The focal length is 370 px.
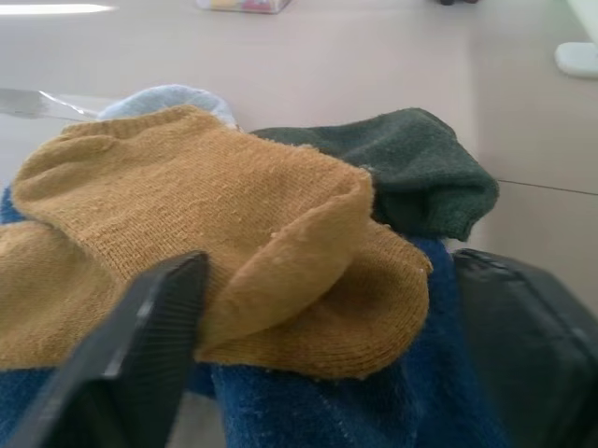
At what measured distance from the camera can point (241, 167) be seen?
0.420 ft

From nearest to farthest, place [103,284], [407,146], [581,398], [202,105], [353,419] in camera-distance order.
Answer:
1. [581,398]
2. [353,419]
3. [103,284]
4. [407,146]
5. [202,105]

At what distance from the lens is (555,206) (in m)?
0.171

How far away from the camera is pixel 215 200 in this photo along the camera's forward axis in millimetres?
119

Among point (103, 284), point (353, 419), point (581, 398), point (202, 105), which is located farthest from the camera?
point (202, 105)

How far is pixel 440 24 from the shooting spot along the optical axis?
32.9 cm

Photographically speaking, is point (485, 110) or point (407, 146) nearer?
point (407, 146)

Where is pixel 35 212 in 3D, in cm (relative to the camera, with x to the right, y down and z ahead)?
(-9.2, -0.4, 12.9)

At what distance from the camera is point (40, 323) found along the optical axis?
109mm

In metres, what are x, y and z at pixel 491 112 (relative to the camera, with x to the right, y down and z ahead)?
(0.124, -0.070, 0.230)

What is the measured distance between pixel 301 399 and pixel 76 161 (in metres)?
0.130

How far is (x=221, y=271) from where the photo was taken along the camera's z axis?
0.094 metres

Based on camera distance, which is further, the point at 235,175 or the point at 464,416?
the point at 235,175

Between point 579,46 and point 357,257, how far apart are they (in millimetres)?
295

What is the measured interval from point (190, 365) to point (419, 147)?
0.132 m

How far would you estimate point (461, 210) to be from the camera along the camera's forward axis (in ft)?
0.459

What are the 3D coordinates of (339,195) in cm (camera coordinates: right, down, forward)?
(1.2, -0.8, 9.8)

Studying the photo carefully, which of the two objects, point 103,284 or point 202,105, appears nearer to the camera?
point 103,284

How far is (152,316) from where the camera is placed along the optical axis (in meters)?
0.065

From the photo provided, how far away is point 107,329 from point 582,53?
34.3 centimetres

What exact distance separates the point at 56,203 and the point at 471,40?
32.3 cm

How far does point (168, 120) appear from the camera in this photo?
167 millimetres

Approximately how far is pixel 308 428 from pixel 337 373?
0.014m
